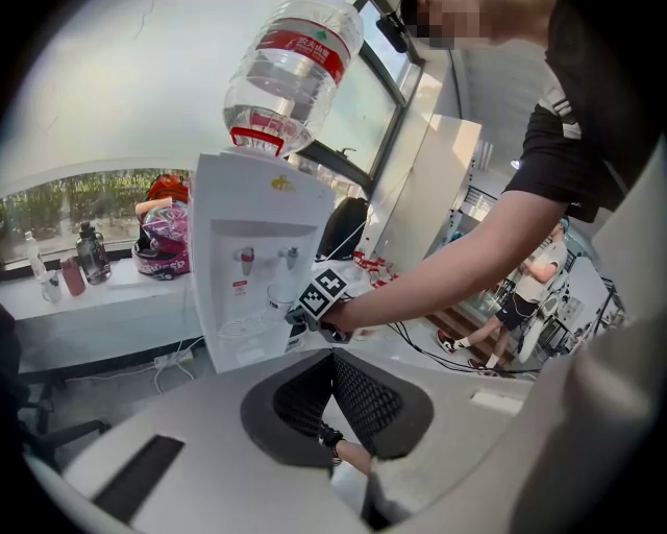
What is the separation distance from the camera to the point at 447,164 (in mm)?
929

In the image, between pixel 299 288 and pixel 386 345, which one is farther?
pixel 386 345

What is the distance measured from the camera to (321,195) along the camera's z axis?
0.34 metres

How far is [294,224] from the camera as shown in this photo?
336 millimetres

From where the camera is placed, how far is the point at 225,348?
367 mm

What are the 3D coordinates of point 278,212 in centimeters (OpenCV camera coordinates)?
(-10.5, -10.7, 28.6)

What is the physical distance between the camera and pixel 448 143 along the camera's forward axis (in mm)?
882

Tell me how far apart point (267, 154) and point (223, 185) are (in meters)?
0.14

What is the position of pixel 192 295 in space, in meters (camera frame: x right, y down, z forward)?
(-0.548, 0.111, 0.487)

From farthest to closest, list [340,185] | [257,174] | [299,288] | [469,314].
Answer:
1. [469,314]
2. [340,185]
3. [299,288]
4. [257,174]

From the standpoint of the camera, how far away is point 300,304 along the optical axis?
12.22 inches

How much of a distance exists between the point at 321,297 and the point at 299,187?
22.0cm

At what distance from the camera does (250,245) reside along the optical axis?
0.32 meters

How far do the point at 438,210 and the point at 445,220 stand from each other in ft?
0.34

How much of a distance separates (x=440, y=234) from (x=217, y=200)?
150.7cm

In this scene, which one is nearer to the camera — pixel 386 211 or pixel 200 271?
pixel 200 271

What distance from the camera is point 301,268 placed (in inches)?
17.80
